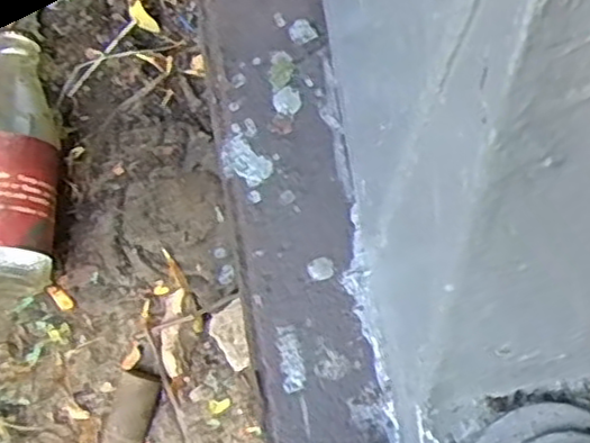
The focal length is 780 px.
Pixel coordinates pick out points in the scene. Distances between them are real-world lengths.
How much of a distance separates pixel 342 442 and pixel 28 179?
0.27m

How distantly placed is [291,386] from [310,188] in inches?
3.22

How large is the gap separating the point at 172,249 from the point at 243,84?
174mm

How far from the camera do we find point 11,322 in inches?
20.14

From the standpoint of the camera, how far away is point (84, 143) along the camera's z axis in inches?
20.51

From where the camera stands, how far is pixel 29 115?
49.0cm

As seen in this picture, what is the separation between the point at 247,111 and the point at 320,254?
69 mm

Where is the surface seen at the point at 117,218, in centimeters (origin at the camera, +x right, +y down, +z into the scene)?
(-11.3, -0.2, 49.6)

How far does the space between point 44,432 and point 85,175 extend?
0.545ft

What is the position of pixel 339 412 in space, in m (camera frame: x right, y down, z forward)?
(0.017, 0.074, 0.303)

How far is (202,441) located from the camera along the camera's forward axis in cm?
47.2

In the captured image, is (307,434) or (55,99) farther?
(55,99)

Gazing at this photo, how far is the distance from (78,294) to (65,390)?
0.06m

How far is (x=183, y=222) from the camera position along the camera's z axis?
48.4 cm

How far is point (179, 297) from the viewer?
1.601ft

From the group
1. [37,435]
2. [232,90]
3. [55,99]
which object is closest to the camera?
[232,90]

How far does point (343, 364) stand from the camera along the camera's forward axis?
0.31 meters

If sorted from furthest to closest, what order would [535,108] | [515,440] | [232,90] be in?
[232,90], [515,440], [535,108]

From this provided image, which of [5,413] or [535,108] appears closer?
[535,108]

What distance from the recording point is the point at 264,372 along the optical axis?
0.31 m

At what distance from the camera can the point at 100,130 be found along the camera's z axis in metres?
0.52

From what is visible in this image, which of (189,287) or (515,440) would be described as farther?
(189,287)

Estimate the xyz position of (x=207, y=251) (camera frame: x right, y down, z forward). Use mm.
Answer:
(-54, 18, 481)
